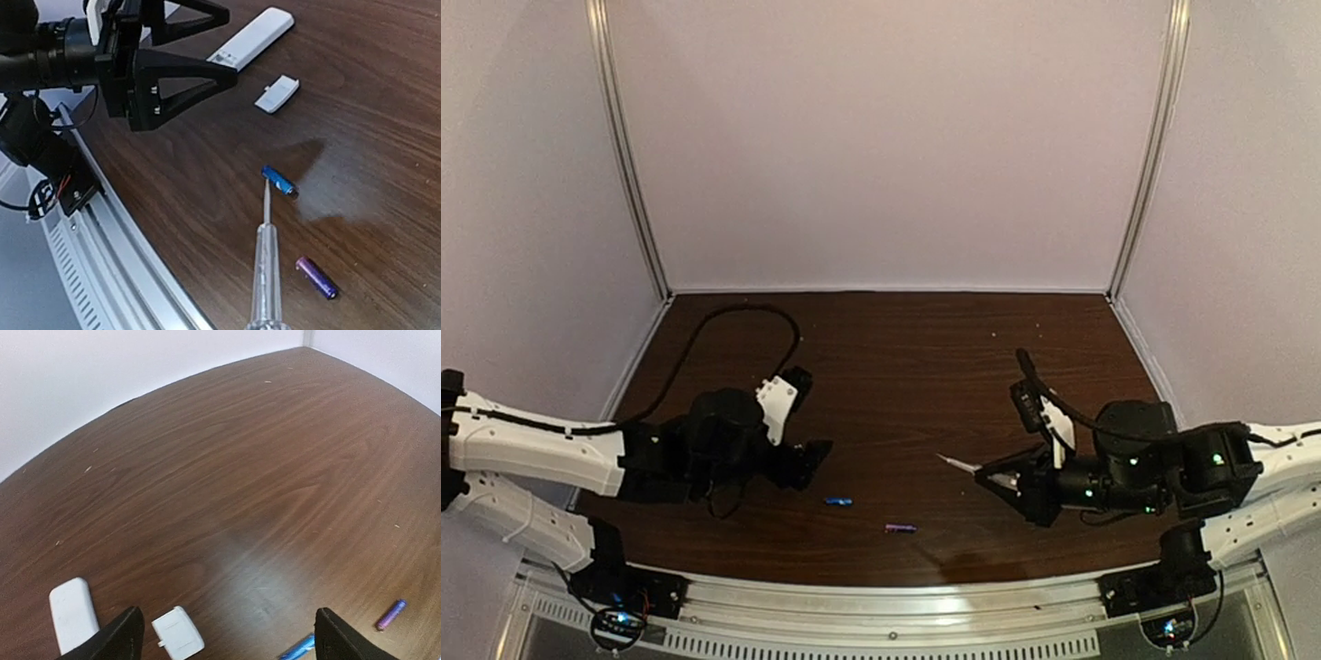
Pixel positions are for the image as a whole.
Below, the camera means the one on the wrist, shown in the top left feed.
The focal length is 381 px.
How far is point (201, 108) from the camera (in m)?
0.48
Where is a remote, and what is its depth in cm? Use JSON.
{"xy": [253, 35], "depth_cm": 49.7}
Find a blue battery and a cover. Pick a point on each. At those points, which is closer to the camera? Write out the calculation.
Blue battery: pixel (277, 181), depth ≈ 36.1 cm
Cover: pixel (277, 93), depth ≈ 43.2 cm
Compare the depths: 36.1 < 43.2
Closer to the camera: blue battery
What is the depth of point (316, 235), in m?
0.32
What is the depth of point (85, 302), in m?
0.38
